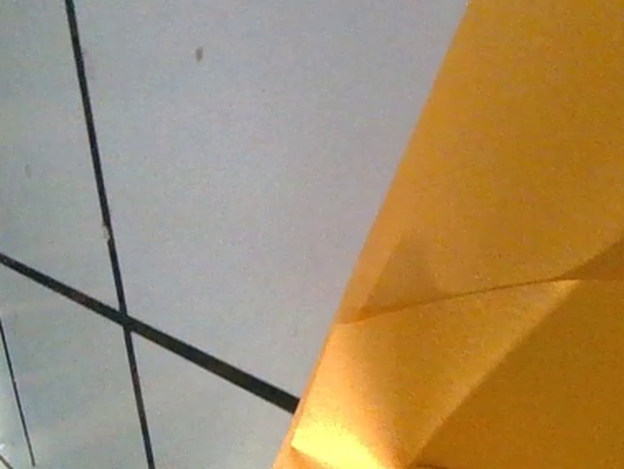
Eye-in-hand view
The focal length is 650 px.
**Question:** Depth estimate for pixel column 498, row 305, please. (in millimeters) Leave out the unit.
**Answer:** 71

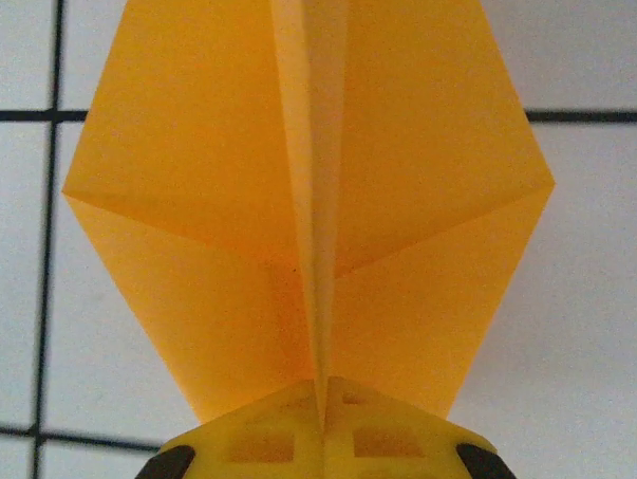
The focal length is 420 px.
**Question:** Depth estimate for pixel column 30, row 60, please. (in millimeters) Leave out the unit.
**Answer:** 132

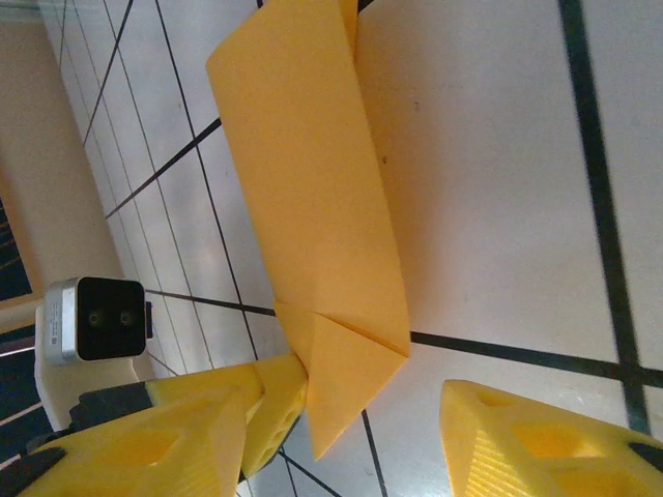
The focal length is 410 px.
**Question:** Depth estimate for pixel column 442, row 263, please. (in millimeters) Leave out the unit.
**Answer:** 115

